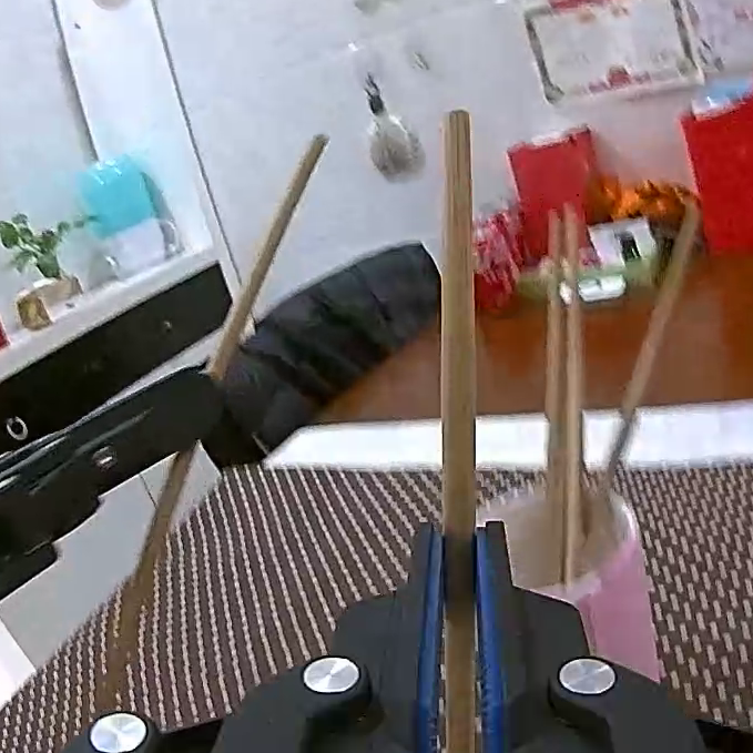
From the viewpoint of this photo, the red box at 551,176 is 102 centimetres away.
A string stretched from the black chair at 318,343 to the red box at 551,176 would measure 44 centimetres.
